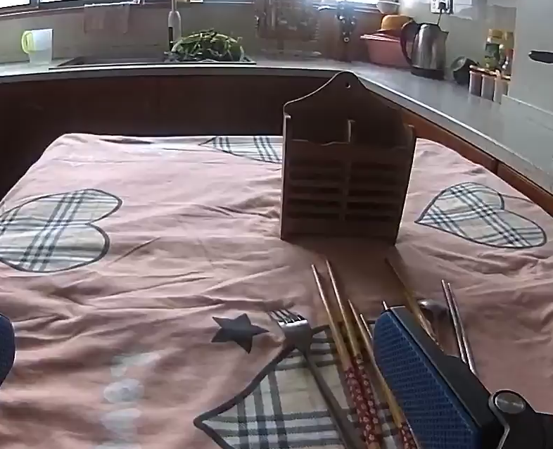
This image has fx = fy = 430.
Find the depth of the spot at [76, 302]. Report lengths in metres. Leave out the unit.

0.35

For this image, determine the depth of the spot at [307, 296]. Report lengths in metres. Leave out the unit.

0.40

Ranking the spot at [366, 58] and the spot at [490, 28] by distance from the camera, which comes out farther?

spot at [366, 58]

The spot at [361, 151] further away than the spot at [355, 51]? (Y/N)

N.

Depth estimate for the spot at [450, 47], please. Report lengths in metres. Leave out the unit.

1.71

